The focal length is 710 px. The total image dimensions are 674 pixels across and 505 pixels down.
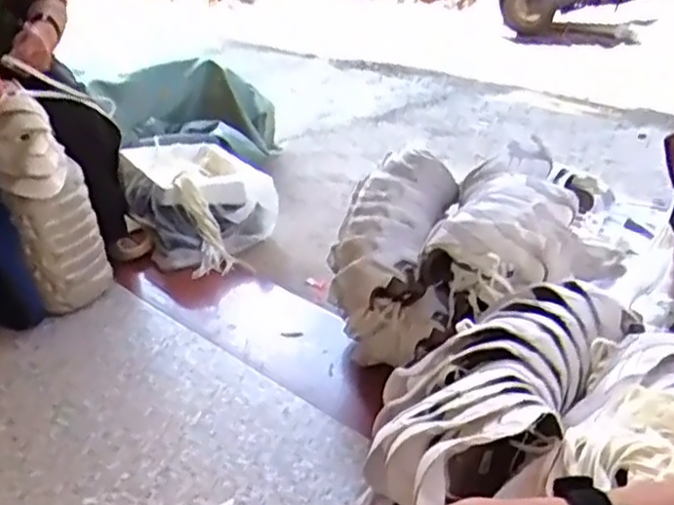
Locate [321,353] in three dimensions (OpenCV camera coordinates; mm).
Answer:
(-30, 194, 1362)

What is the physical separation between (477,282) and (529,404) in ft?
1.135

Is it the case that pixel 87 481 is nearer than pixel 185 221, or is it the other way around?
pixel 87 481

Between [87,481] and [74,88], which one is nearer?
[87,481]

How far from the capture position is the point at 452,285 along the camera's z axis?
43.58 inches

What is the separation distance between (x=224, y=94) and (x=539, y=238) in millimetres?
1335

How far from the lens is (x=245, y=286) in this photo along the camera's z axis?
1646 mm

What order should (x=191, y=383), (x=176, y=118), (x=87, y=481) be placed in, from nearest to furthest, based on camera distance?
(x=87, y=481) < (x=191, y=383) < (x=176, y=118)

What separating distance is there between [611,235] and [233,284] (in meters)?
1.060

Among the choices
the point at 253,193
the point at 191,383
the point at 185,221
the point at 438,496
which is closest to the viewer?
the point at 438,496

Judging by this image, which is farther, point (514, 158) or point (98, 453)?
point (514, 158)

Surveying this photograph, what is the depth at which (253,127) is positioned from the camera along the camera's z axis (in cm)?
219.7

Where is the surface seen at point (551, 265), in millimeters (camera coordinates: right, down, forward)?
(343, 21, 1111)

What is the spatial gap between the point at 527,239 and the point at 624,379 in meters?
0.301

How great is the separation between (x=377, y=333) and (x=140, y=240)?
0.751 m

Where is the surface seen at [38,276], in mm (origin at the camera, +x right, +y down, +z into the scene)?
(-590, 47, 1431)

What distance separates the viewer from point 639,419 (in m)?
0.753

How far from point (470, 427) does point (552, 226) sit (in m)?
0.563

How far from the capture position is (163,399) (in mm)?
1266

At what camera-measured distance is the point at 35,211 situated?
138.2 cm

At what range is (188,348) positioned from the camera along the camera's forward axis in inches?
54.54

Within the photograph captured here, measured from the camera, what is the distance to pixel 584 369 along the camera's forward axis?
2.999 feet

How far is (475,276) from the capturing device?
108.1 centimetres
